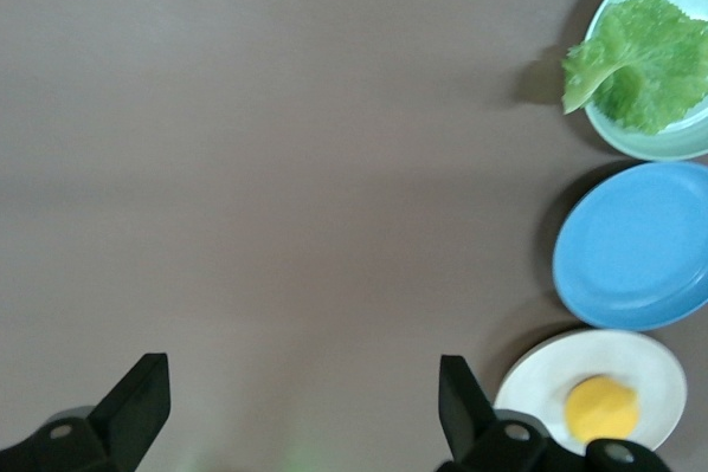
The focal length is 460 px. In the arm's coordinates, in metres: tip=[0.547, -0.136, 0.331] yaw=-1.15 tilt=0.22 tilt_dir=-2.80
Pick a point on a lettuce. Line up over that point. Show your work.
Lettuce: pixel (649, 59)
Spot straight below the gripper: (328, 169)
Error right in the picture ≈ 0.301 m
Error up in the picture ≈ 0.107 m
Picture right, in the arm's axes = (cos(yaw), sin(yaw)) = (cos(-1.15), sin(-1.15)) = (0.408, -0.913)
Picture up, in the arm's axes = (-sin(yaw), cos(yaw)) = (0.913, 0.408)
Move = error right × picture right + error up × picture up = 0.301 × (0.408, -0.913) + 0.107 × (0.913, 0.408) = (0.220, -0.231) m
New position = tip + move = (0.547, -0.136) + (0.220, -0.231) = (0.767, -0.367) m
Distance to move = √(0.220² + (-0.231)²) = 0.319 m
Lined up before the move (within 0.02 m)? 0.319 ≥ 0.02, so no
